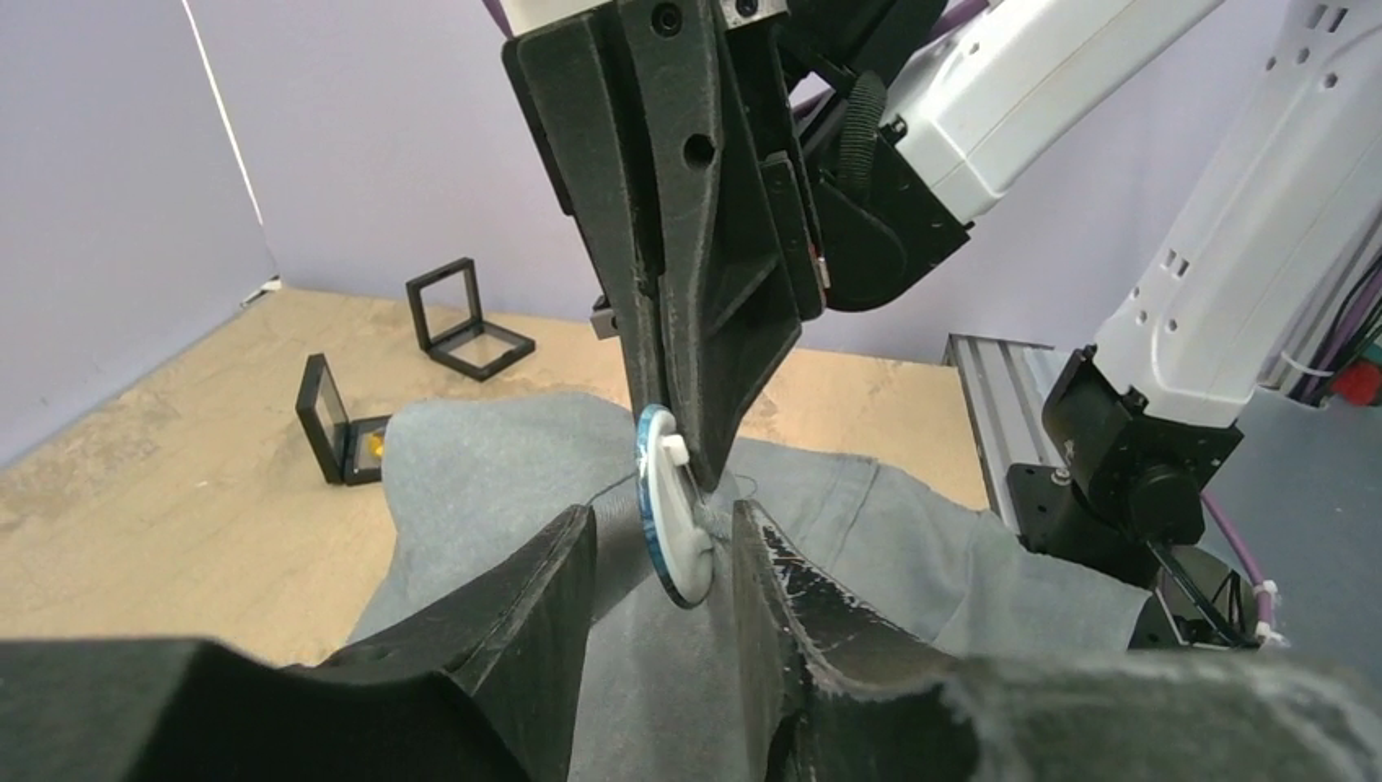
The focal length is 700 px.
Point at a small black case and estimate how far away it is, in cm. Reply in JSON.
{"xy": [334, 419], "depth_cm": 50.7}
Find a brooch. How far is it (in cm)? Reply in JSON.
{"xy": [672, 530], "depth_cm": 13.9}
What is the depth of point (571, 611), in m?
0.118
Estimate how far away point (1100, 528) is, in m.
0.404
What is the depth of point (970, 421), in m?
0.593
